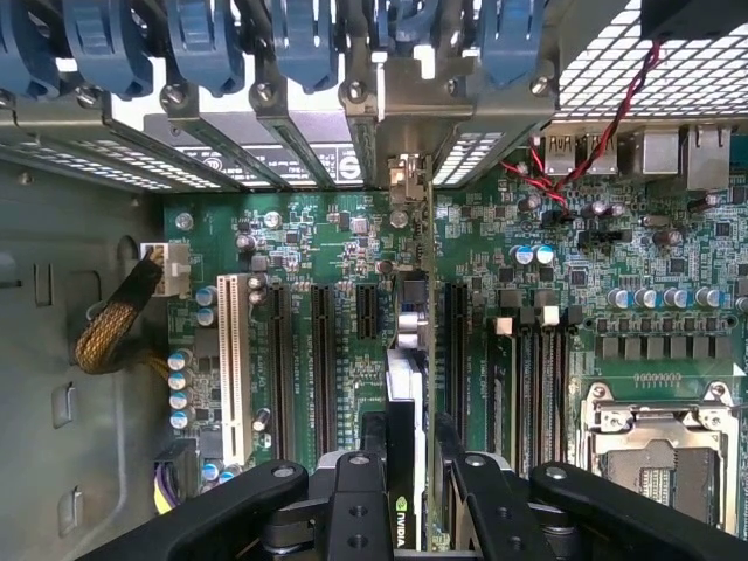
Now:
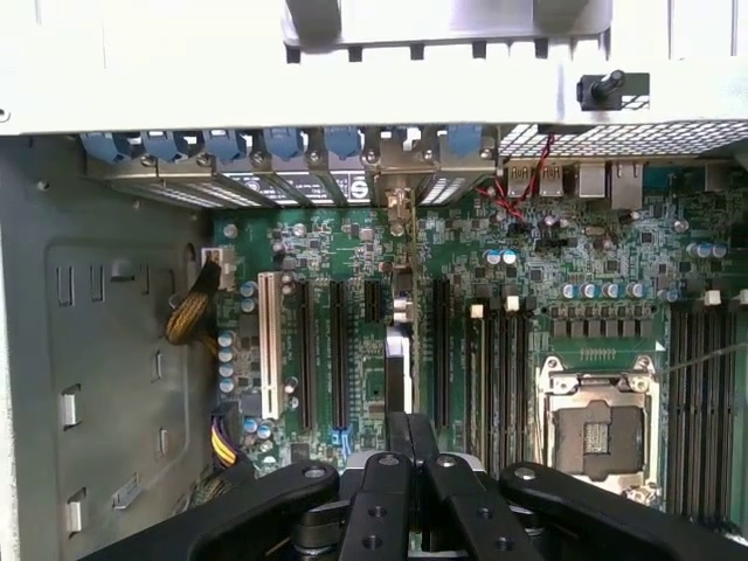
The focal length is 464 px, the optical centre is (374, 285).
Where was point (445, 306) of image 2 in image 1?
[462, 318]
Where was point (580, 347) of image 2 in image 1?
[635, 371]
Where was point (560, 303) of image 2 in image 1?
[609, 314]
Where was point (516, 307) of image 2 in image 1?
[554, 320]
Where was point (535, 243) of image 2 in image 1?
[578, 237]
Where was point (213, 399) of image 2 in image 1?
[163, 436]
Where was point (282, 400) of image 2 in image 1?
[251, 438]
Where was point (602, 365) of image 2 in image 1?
[664, 394]
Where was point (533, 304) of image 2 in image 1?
[578, 316]
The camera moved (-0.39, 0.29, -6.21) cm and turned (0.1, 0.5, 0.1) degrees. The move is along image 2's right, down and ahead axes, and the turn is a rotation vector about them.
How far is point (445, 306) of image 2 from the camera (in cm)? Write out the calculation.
Same point in image 1: (462, 318)
Lens distortion: small
Without the rotation = (462, 318) rotated by (-0.1, -0.5, -0.1) degrees = (458, 319)
Parallax in x = 458 − 445 = 13 px
Pixels from centre = 458 − 374 = 84 px
Depth = (focal length × move right − pixels from centre × move ahead) ÷ parallax = (464 × (-0.39) − 84 × (-6.21)) ÷ 13 = (-180.96 − (-521.64)) ÷ 13 = 340.68 ÷ 13 = 26.2 cm
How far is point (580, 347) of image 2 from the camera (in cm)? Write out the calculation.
Same point in image 1: (635, 371)
Lens distortion: small
Without the rotation = (635, 371) rotated by (-0.1, -0.5, -0.1) degrees = (630, 371)
Parallax in x = 630 − 580 = 50 px
Pixels from centre = 630 − 374 = 256 px
Depth = (focal length × move right − pixels from centre × move ahead) ÷ parallax = (464 × (-0.39) − 256 × (-6.21)) ÷ 50 = (-180.96 − (-1589.76)) ÷ 50 = 1408.8 ÷ 50 = 28.2 cm
